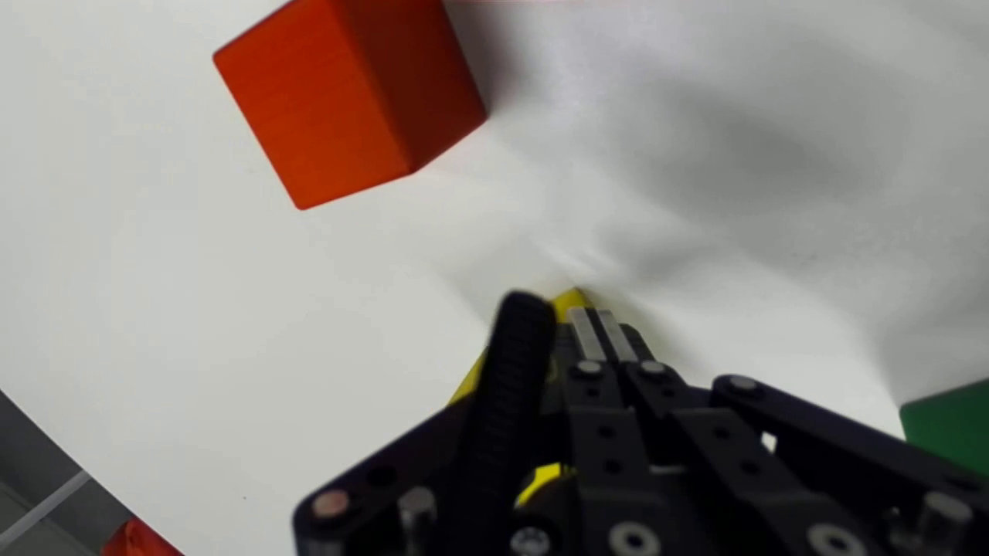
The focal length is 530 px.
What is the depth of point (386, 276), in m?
0.242
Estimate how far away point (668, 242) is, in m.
0.176
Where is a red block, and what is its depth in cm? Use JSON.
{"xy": [344, 72], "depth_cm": 13.5}
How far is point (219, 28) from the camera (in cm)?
20.8
